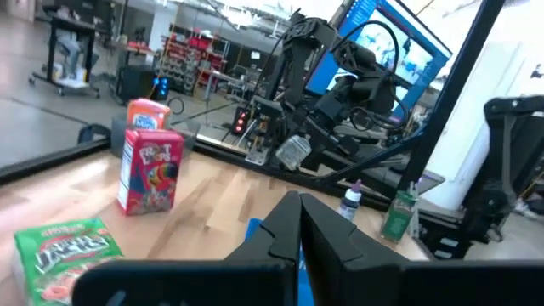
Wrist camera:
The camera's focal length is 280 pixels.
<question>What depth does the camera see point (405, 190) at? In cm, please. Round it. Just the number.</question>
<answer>80</answer>
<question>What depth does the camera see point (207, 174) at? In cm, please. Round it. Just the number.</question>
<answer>69</answer>
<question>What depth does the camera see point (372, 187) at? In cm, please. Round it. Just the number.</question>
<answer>93</answer>
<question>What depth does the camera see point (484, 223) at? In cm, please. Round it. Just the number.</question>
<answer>78</answer>
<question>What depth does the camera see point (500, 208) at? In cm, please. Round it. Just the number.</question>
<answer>75</answer>
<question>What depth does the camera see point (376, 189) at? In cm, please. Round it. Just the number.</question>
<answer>93</answer>
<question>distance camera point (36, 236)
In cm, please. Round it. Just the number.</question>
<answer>28</answer>
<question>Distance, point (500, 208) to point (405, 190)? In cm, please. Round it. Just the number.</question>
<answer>25</answer>
